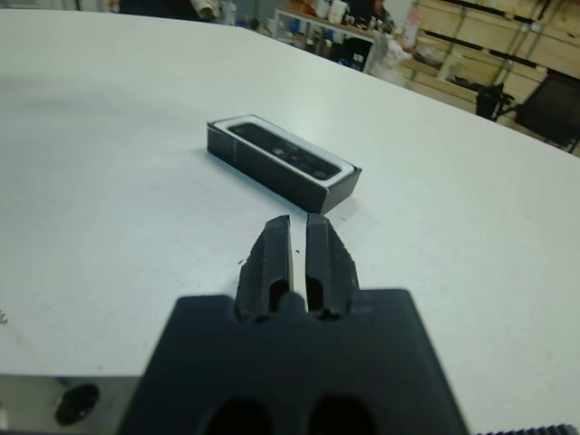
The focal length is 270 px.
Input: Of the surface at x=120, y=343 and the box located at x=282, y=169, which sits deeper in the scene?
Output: The box located at x=282, y=169
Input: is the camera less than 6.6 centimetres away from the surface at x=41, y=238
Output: No
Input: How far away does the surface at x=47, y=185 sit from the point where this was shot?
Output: Approximately 13.9 centimetres
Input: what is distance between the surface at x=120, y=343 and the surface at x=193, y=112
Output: Approximately 22.7 centimetres
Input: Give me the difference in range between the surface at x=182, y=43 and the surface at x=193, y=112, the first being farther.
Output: Approximately 23.0 centimetres
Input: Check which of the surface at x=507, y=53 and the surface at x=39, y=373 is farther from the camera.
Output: The surface at x=507, y=53
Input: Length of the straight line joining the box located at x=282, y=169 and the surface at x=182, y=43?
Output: Approximately 48.1 centimetres
